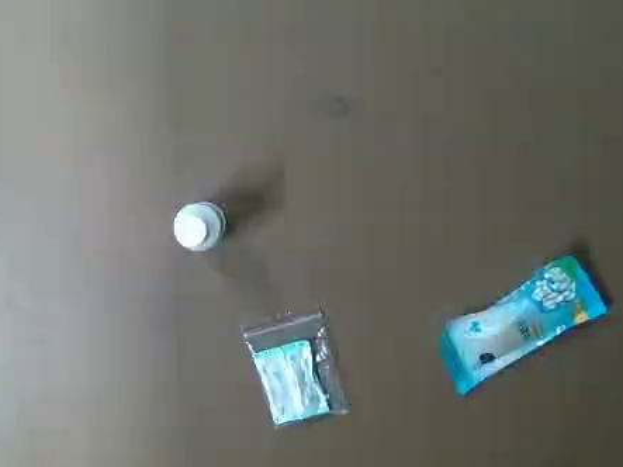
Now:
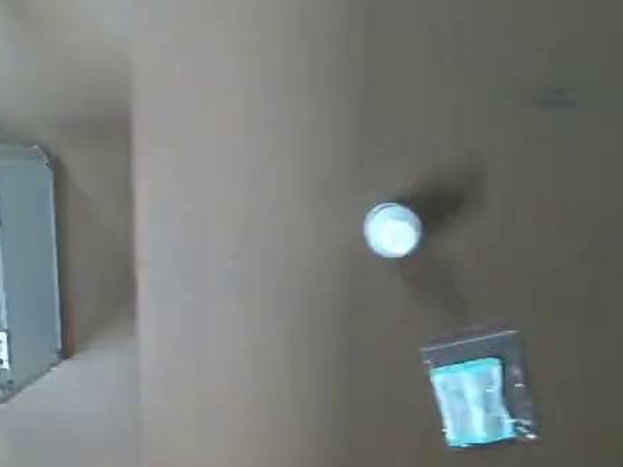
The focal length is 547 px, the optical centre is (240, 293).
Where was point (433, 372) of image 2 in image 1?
[255, 356]
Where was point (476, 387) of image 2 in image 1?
[292, 368]
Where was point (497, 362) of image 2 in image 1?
[307, 344]
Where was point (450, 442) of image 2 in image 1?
[275, 420]
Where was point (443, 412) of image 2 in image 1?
[267, 393]
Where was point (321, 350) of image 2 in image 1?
[152, 342]
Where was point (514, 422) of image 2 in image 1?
[327, 398]
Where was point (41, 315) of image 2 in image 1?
out of view
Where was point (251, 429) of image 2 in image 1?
[93, 422]
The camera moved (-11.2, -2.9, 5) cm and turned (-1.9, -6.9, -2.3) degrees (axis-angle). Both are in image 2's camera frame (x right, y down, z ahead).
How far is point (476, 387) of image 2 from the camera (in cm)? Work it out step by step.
Same point in image 1: (292, 368)
Lens distortion: small
With the camera's turn undone = (292, 368) rotated by (1.9, 6.9, 2.3) degrees = (356, 354)
Shift in x = 356 − 476 = -120 px
Pixels from centre = 356 − 240 = 116 px
Depth = (focal length × move right − pixels from centre × move ahead) / shift = (547 × (-11.2) − 116 × 5) / (-120) = (-6126.4 − 580) / (-120) = -6706.4 / (-120) = 55.9 cm
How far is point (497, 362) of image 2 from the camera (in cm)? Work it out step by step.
Same point in image 1: (307, 344)
Lens distortion: small
With the camera's turn undone = (307, 344) rotated by (1.9, 6.9, 2.3) degrees = (373, 331)
Shift in x = 373 − 497 = -124 px
Pixels from centre = 373 − 240 = 133 px
Depth = (focal length × move right − pixels from centre × move ahead) / shift = (547 × (-11.2) − 133 × 5) / (-124) = (-6126.4 − 665) / (-124) = -6791.4 / (-124) = 54.8 cm
